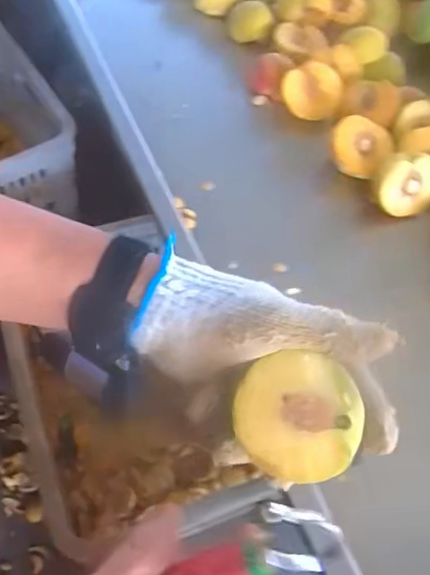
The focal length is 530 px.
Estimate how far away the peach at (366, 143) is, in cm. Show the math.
Edges: (361, 116), (361, 179)
Real size ≈ 6.5 cm
Size in the image = 179 - 116 = 63 px
Distance from the camera = focal length × real size / size in the image = 530 × 6.5 / 63 = 54.7 cm
